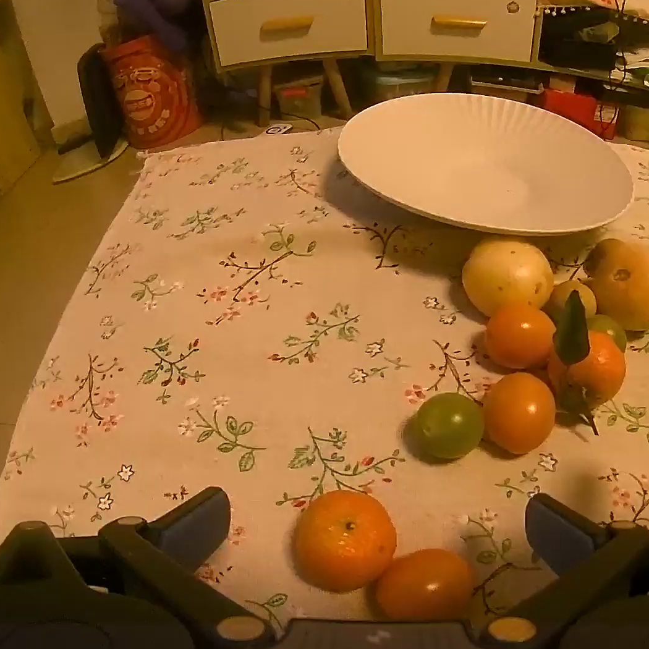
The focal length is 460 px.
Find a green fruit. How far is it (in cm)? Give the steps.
Location: (448, 424)
Endpoints: (411, 426), (483, 426)
Size in pixels = 483 − 411 = 72 px
Real size ≈ 3.1 cm
Depth = focal length × real size / size in pixels = 460 × 3.1 / 72 = 19.8 cm
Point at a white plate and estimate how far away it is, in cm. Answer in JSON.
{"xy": [479, 162], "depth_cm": 33.2}
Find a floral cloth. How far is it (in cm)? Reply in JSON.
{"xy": [259, 321], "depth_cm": 25.0}
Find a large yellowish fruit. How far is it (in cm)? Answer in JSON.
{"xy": [630, 282], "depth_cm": 22.0}
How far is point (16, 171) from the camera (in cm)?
113.0
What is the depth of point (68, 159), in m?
1.118
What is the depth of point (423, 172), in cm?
31.6
